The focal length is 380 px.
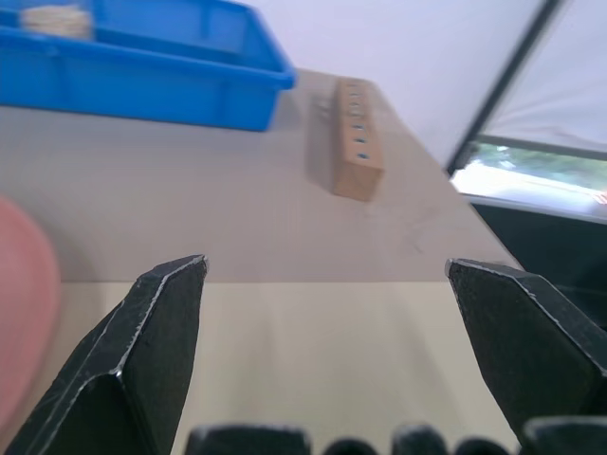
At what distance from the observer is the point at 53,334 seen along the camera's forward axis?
0.500ft

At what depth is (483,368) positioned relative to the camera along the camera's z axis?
0.086 m

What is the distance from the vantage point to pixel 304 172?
0.333 meters

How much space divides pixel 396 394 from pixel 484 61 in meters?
0.853

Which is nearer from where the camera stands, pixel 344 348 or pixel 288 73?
pixel 344 348

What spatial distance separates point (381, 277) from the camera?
0.249 m

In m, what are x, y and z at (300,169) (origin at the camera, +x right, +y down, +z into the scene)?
(0.002, -0.051, 0.335)

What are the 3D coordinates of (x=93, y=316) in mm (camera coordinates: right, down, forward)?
(-92, 40, 167)

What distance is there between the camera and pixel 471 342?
0.091 meters

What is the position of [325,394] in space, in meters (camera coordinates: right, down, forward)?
(0.013, 0.077, 0.172)

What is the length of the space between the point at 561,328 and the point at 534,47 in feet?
3.279

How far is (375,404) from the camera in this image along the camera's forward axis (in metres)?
0.172

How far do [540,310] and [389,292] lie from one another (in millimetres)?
173

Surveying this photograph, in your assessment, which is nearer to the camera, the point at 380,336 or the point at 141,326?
the point at 141,326

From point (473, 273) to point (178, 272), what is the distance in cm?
6.8

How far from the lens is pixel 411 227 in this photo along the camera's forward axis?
30.7 centimetres

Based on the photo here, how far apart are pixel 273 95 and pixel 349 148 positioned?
80 mm

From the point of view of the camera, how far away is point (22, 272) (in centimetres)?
16.5

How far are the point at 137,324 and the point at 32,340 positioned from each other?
11.8cm

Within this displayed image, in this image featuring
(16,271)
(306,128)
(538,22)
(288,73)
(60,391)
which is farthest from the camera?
(538,22)

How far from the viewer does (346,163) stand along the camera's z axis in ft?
0.972

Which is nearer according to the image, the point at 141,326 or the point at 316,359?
the point at 141,326

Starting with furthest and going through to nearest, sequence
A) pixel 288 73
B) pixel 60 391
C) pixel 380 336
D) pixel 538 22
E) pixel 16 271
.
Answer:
pixel 538 22
pixel 288 73
pixel 380 336
pixel 16 271
pixel 60 391
